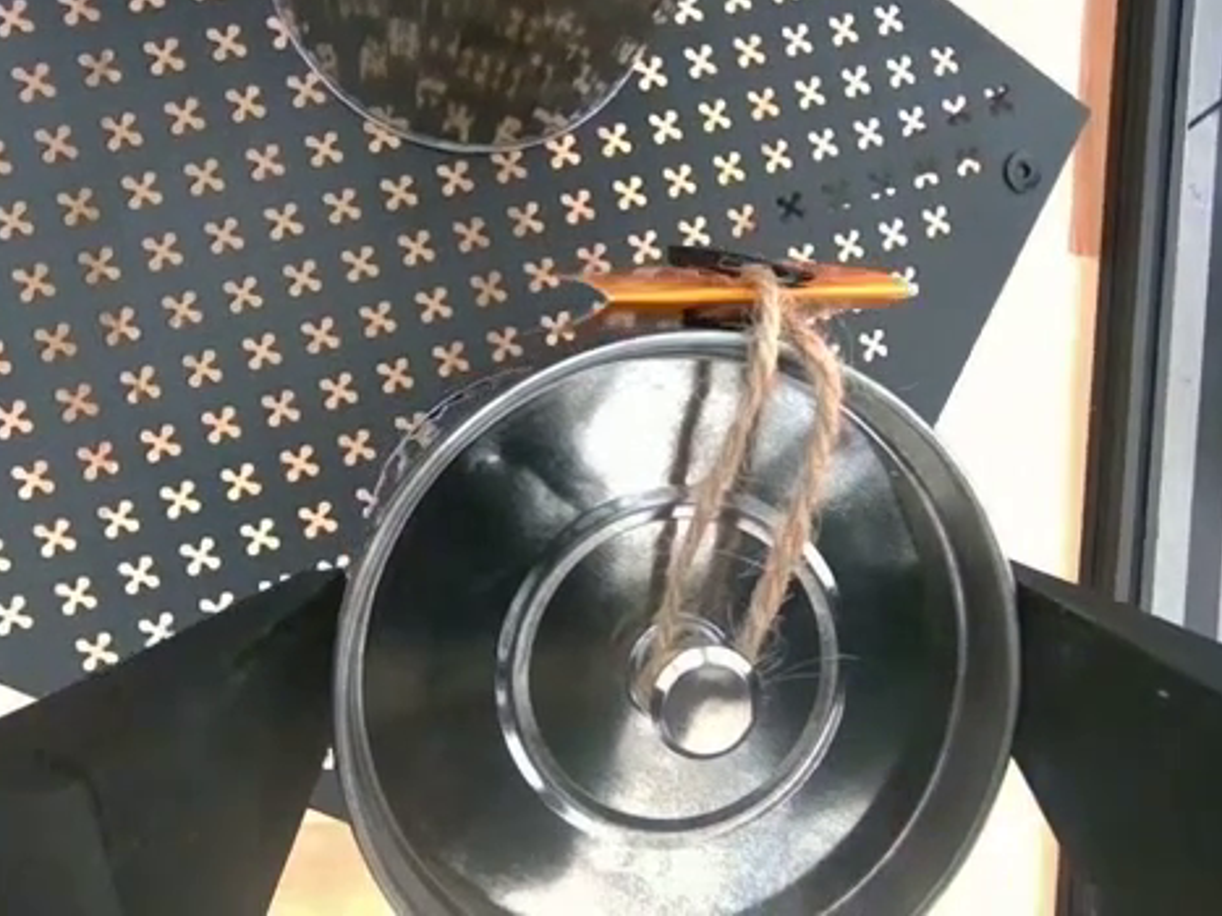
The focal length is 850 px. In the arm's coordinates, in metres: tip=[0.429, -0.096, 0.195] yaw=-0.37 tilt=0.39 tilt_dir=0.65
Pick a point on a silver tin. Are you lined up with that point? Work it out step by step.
Silver tin: pixel (673, 681)
Going straight down, the gripper lands at: (668, 595)
Gap right in the image ≈ -0.005 m
Gap up in the image ≈ -0.005 m
Image right, in the arm's axes = (cos(yaw), sin(yaw)) = (cos(-0.37), sin(-0.37)) = (0.932, -0.362)
Image up, in the arm's axes = (-sin(yaw), cos(yaw)) = (0.362, 0.932)
Move = gap right × image right + gap up × image up = -0.005 × (0.932, -0.362) + (-0.005) × (0.362, 0.932) = (-0.006, -0.003) m
Target = tip + move = (0.429, -0.096) + (-0.006, -0.003) = (0.423, -0.099) m
Length of the move = √((-0.006)² + (-0.003)²) = 0.007 m
Lined up (within 0.02 m)? 0.007 < 0.02, so yes
